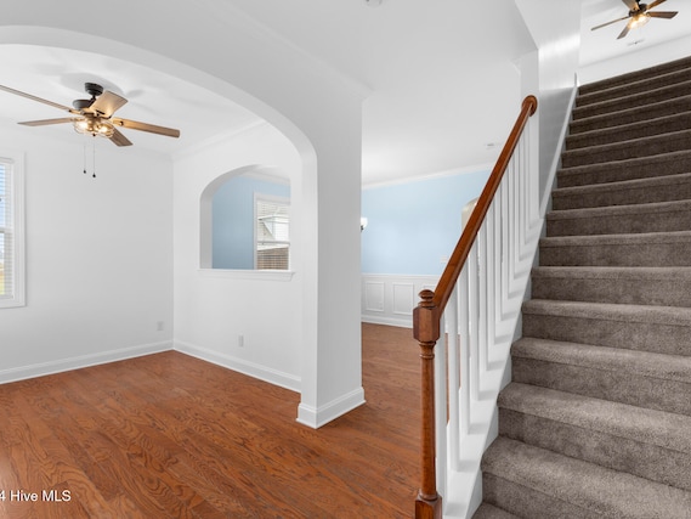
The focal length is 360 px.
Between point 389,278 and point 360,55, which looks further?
point 389,278

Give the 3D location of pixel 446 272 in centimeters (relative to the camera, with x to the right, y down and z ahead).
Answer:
(38, 5, 134)

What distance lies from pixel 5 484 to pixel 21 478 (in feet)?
0.21

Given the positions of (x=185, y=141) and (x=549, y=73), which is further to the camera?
(x=185, y=141)

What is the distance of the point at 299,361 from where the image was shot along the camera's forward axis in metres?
3.32

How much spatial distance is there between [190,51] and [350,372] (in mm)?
2420

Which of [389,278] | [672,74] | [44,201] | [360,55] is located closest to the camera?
[360,55]

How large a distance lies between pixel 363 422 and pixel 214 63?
99.9 inches

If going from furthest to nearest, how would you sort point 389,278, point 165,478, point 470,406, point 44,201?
point 389,278, point 44,201, point 165,478, point 470,406

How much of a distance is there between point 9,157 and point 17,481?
10.3 feet

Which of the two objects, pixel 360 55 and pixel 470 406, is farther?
pixel 360 55

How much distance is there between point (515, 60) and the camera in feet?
8.65

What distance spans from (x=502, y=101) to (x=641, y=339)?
2.57 meters

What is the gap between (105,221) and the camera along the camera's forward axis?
4.25 meters

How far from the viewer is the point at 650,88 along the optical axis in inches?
127

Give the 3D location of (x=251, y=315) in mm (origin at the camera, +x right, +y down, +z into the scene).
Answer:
(-977, 585, 3778)

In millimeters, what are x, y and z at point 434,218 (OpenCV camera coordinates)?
(1500, -697, 6064)

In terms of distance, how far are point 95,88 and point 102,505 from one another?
2.84 m

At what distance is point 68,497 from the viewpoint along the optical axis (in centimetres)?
186

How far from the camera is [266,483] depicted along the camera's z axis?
195 cm

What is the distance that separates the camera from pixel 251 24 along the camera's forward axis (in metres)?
2.18

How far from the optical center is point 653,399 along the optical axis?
1.42m

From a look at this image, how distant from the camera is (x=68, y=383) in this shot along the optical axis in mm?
3511
